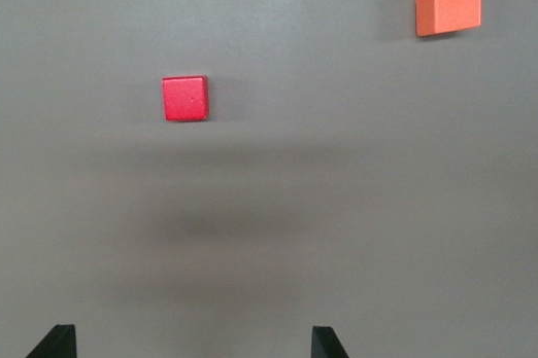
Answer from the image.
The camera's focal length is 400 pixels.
Q: Lateral offset, tool tip to the red block at [183, 93] (cm)? Number only. Count right as positive.
A: -3.3
Q: would 15cm of forward travel leave the gripper short of the red block at [183, 93]
A: Yes.
